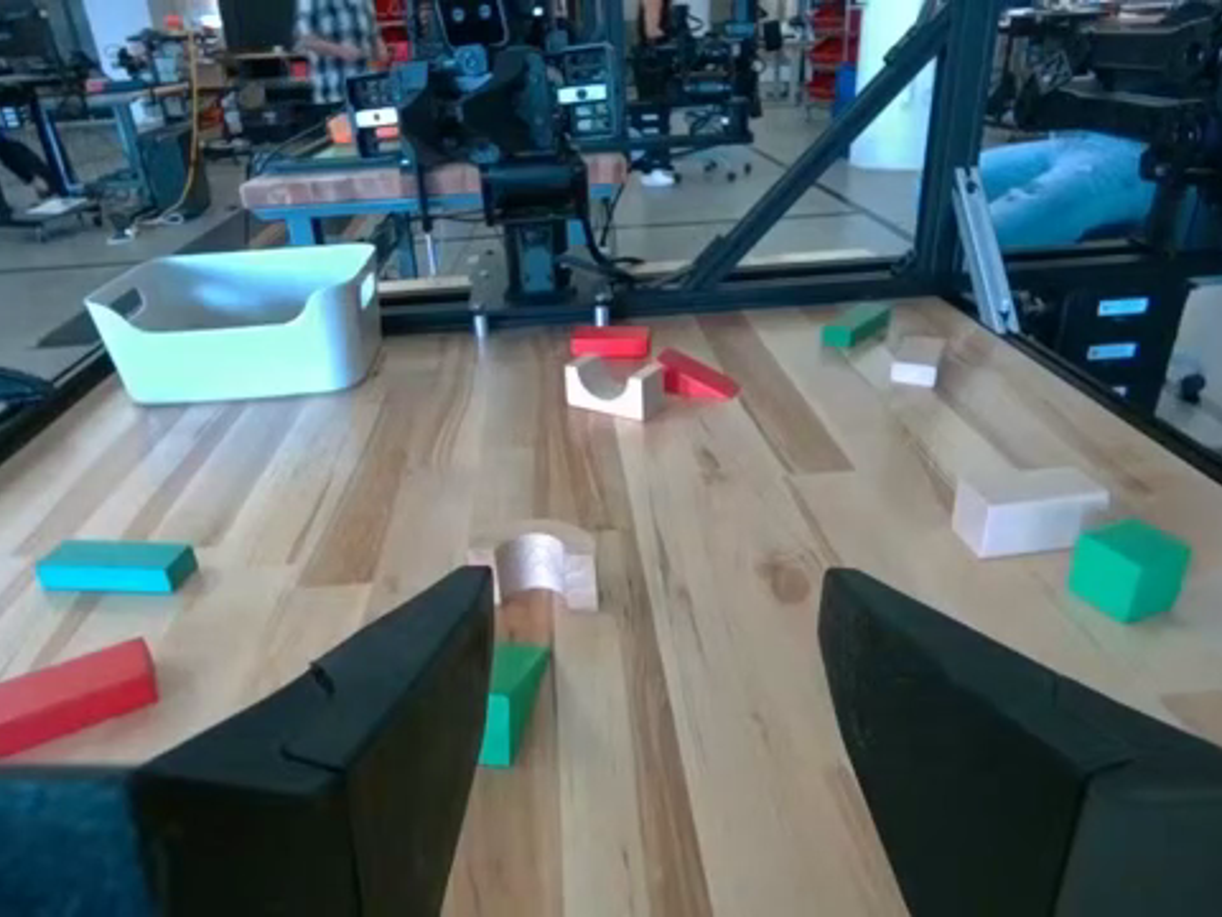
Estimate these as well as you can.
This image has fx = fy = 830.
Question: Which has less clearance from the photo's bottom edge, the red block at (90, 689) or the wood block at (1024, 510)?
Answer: the red block

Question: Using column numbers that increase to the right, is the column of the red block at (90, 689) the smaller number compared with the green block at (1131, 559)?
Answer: yes

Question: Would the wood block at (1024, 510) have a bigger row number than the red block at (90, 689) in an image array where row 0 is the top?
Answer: no

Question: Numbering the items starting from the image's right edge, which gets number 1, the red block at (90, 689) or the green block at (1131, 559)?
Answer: the green block

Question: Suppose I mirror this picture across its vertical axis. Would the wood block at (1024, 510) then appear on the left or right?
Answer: left

